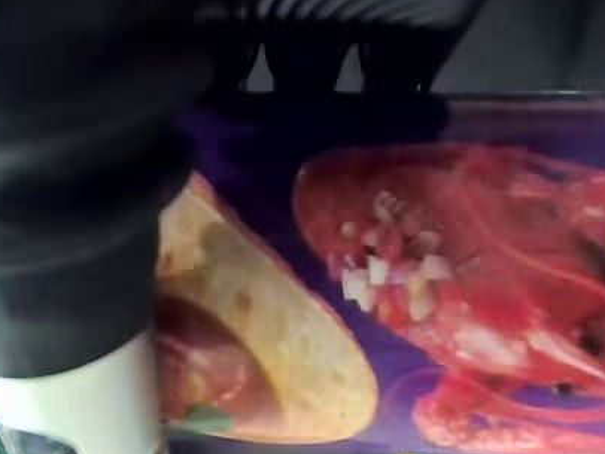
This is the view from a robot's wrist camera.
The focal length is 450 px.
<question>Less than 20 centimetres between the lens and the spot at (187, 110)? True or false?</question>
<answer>true</answer>
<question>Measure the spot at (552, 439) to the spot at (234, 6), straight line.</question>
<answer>roughly 9.1 centimetres</answer>
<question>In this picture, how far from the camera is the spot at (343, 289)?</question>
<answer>roughly 7.6 centimetres</answer>
